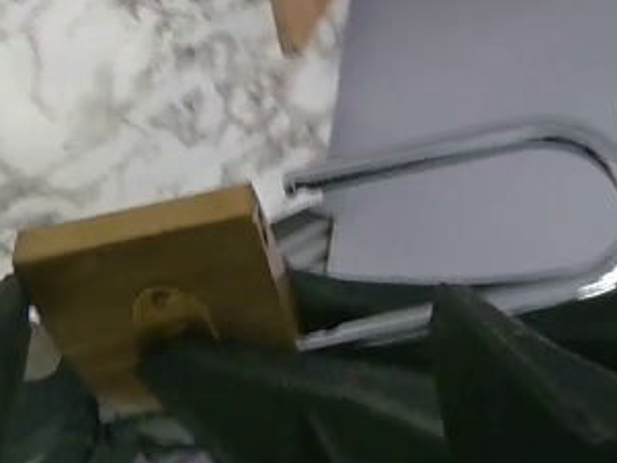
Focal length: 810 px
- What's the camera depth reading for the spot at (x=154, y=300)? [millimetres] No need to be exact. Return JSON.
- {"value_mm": 150}
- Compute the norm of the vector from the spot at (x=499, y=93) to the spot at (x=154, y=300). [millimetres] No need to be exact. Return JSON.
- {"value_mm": 692}
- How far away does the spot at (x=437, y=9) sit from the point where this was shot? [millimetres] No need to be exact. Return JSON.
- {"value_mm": 793}
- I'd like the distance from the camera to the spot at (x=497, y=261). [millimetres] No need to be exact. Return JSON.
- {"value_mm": 836}
